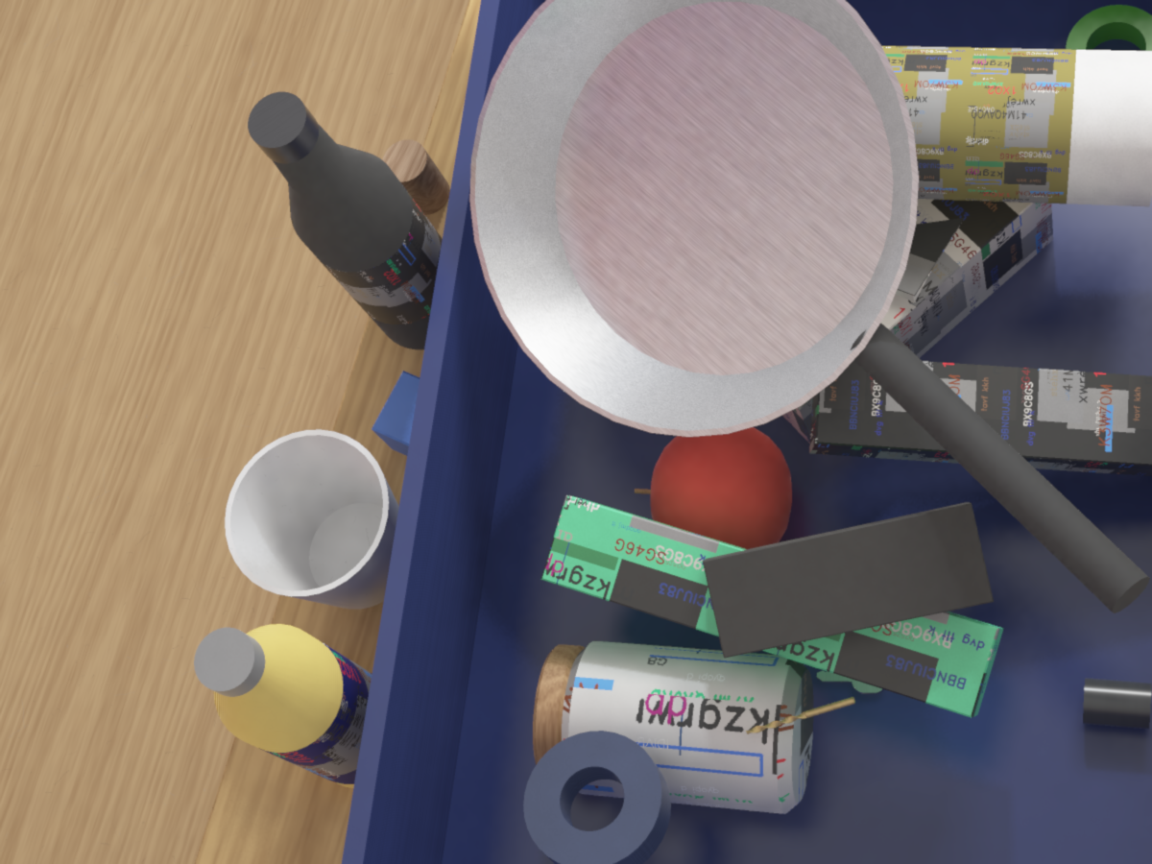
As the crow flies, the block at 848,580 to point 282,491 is 0.34 metres.
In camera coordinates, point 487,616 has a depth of 1.10 metres.
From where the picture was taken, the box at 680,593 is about 0.97 metres away.
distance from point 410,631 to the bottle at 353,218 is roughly 0.21 metres
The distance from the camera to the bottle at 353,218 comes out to 1.02 metres.
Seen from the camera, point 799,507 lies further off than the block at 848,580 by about 0.14 metres.
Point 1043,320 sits 1.07 metres from the camera.
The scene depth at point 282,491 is 1.10 metres.
